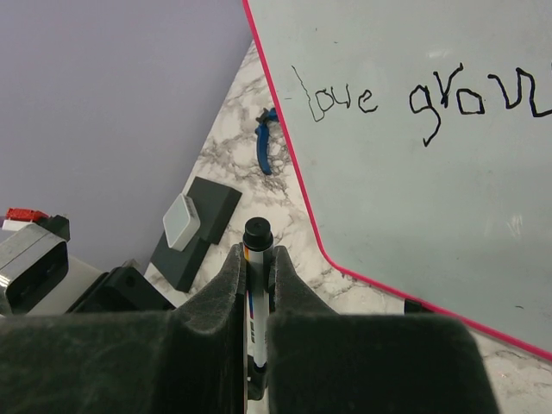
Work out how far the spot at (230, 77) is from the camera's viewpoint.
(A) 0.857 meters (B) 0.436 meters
(A) 0.857 meters
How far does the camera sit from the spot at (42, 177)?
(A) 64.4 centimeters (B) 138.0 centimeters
(A) 64.4 centimeters
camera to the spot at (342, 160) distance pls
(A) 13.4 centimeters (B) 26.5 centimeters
(B) 26.5 centimeters
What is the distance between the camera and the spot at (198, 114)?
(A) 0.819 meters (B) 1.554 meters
(A) 0.819 meters
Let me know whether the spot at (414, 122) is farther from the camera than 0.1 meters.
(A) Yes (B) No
(A) Yes
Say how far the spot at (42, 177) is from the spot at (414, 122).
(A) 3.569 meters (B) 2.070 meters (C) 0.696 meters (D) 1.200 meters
(C) 0.696 meters
